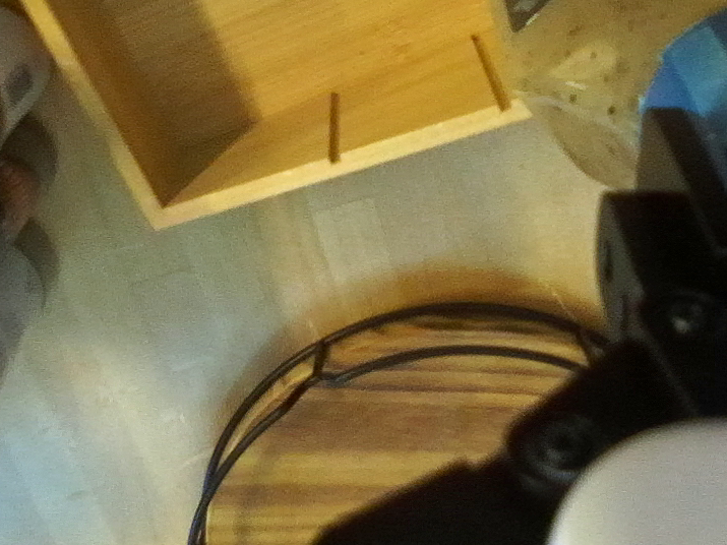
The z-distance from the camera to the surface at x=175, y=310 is 48.2 cm.
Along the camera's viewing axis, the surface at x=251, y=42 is 41.7 cm out.
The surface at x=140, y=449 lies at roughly 51.6 cm from the camera.
